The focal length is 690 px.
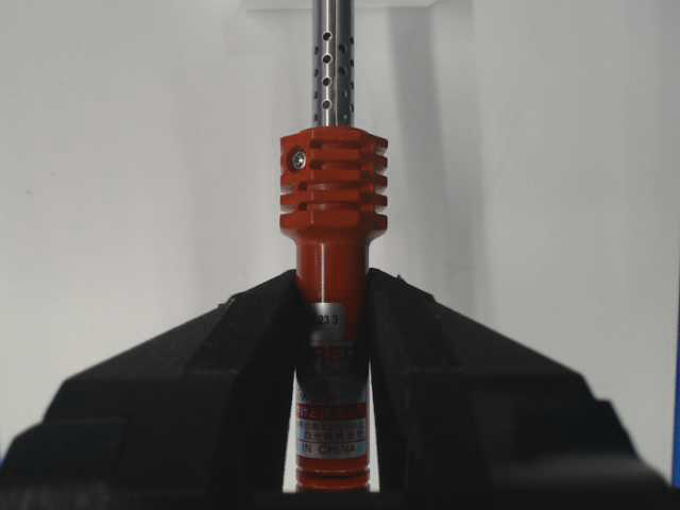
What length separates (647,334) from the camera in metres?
0.23

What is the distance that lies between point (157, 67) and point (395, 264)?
9.1 cm

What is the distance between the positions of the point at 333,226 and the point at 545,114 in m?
0.10

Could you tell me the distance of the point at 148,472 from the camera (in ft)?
0.22

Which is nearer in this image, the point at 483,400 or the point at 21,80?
the point at 483,400

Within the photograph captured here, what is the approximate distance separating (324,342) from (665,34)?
0.16m

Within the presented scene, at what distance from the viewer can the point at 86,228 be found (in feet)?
0.66

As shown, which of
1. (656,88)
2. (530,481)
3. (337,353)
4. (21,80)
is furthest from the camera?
(656,88)

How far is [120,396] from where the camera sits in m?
0.08

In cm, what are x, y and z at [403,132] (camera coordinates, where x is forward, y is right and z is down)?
(21.0, 2.0, -4.0)

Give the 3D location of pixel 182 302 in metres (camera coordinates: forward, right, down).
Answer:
(0.210, -0.047, 0.011)

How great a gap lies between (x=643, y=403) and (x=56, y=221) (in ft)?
0.65

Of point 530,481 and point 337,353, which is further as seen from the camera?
point 337,353

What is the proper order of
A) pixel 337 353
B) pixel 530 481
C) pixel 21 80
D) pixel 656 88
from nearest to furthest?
pixel 530 481, pixel 337 353, pixel 21 80, pixel 656 88

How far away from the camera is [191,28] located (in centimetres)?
19.7

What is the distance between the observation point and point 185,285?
0.21 m

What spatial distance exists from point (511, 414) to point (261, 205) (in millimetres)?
144

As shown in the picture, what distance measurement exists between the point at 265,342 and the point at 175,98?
0.394 feet

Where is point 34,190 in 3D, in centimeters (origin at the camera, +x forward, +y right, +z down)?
(19.9, -8.7, -2.1)

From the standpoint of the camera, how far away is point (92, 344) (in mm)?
208

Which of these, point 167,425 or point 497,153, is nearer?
point 167,425

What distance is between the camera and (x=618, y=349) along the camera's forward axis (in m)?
0.23

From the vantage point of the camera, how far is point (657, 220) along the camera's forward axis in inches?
8.95
